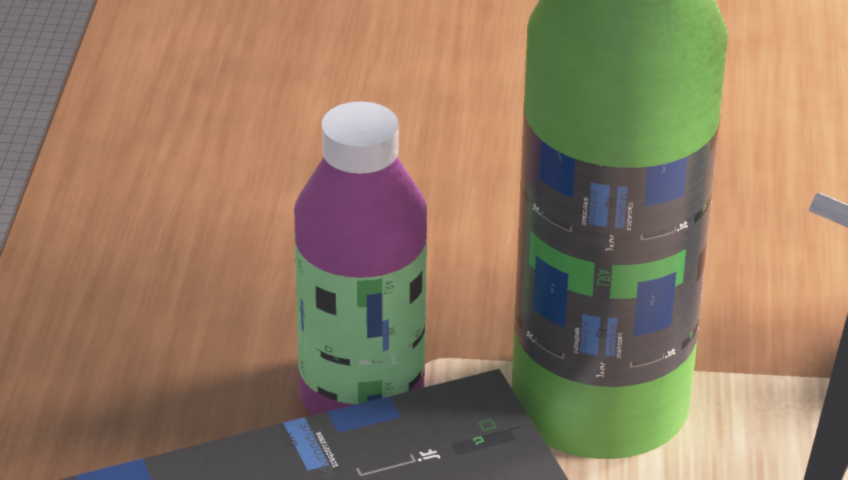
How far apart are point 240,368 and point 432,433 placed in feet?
0.35

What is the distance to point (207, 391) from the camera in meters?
1.06

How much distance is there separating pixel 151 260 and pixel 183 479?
171 mm

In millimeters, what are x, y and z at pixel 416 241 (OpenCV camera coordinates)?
(-3, 1, 997)

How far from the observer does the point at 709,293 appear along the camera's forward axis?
3.668ft

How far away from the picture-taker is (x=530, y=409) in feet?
3.40

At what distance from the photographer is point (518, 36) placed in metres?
1.28

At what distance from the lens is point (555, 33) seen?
3.037ft

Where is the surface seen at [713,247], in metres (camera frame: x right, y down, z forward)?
(0.132, 0.003, 1.144)

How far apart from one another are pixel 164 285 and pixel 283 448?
14.6cm

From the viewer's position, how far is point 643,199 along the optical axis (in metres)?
0.95

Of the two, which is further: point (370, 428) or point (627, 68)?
point (370, 428)

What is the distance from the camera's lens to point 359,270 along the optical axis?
990 mm

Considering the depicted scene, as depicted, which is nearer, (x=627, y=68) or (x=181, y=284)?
(x=627, y=68)

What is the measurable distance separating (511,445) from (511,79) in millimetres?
293

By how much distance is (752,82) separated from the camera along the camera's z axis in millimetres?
1248

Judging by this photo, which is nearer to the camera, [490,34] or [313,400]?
[313,400]
